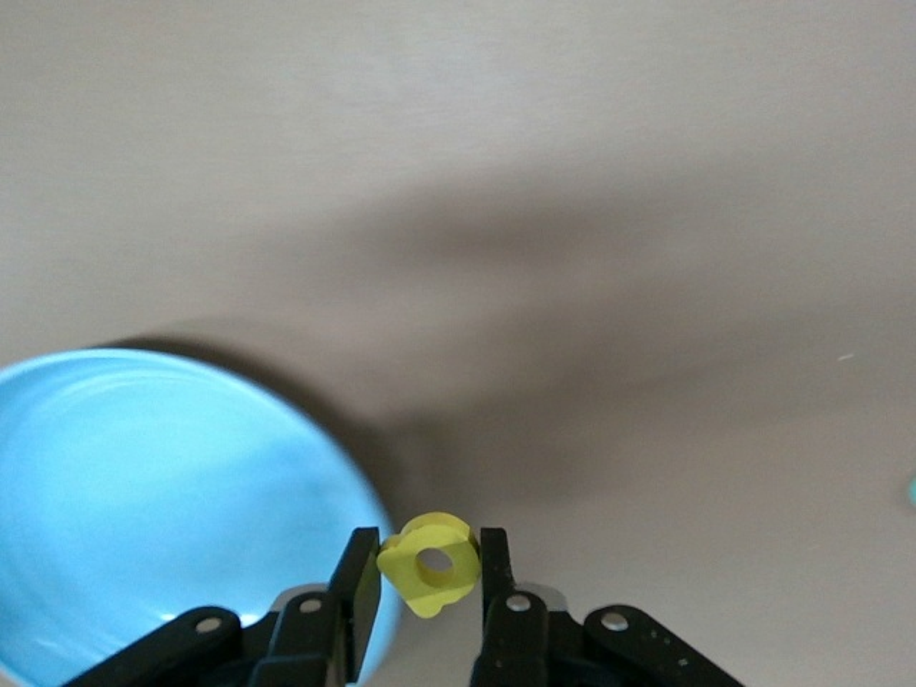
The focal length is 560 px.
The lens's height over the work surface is 20.6 cm.
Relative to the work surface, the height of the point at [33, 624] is 1.5 cm.
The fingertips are 7.2 cm off the work surface.
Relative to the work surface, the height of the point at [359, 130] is 0.0 cm.
